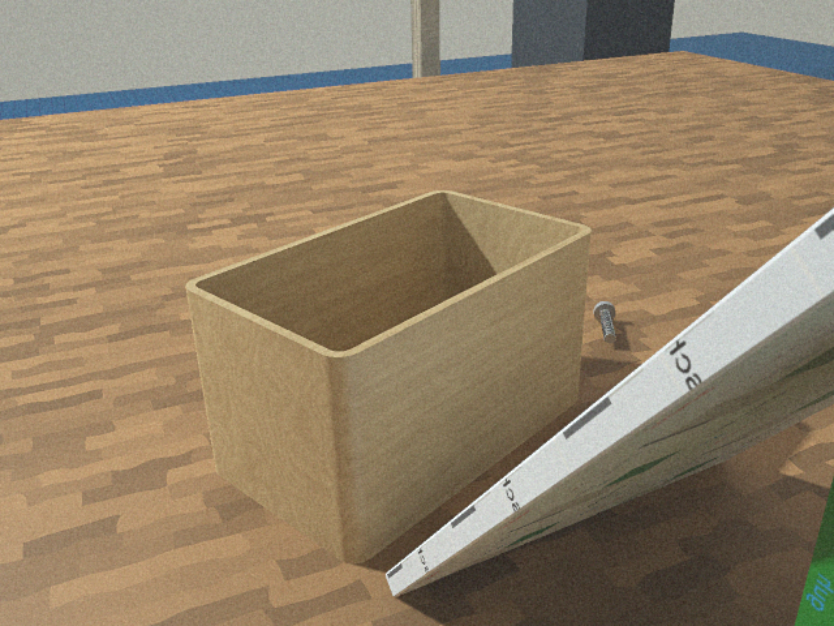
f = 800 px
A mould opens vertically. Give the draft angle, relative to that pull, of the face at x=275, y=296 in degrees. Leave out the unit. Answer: 0
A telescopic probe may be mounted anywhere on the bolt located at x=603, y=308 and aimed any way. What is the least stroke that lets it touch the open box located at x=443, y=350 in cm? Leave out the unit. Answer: 3.7
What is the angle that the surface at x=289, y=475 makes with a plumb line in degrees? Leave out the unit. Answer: 0
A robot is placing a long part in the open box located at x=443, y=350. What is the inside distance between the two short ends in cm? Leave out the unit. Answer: 11.5
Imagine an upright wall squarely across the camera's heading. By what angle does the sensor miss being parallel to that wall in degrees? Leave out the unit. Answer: 26
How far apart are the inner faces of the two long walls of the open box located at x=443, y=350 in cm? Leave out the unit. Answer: 6.6
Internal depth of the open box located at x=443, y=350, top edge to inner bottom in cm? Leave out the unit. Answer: 6.5
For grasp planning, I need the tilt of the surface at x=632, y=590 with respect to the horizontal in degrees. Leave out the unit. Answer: 0
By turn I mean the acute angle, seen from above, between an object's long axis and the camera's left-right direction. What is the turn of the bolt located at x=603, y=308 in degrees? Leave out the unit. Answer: 83
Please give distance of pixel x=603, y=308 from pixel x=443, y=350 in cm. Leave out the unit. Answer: 14.9
